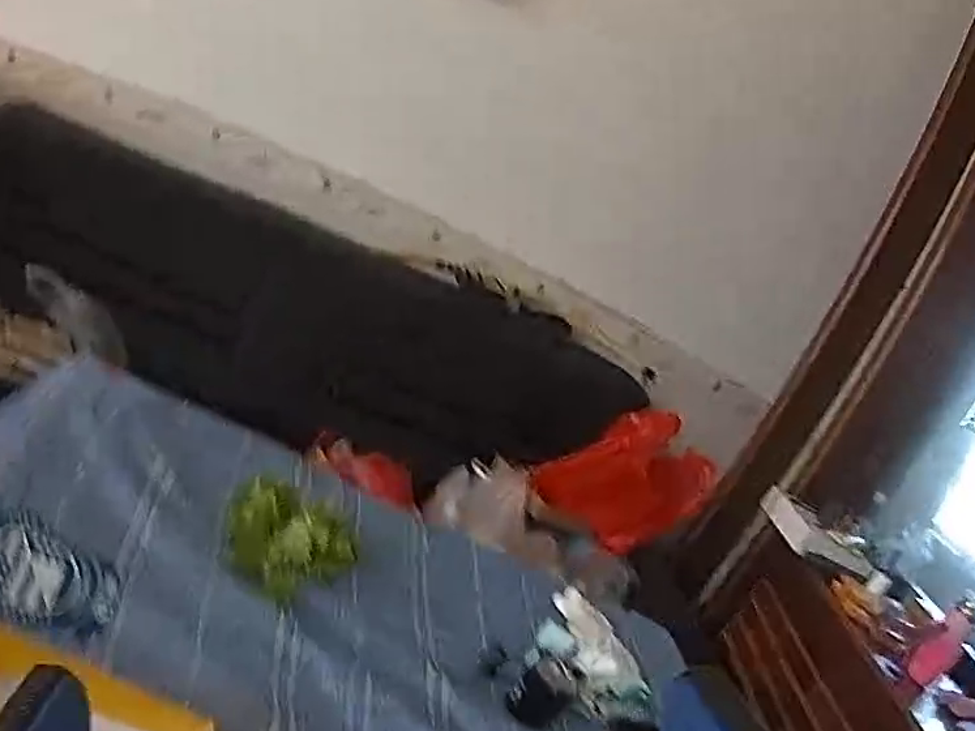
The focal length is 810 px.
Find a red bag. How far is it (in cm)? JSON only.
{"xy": [631, 488], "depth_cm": 151.7}
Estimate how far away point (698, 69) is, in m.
1.729
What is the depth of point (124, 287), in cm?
166.4
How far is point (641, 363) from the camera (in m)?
2.032
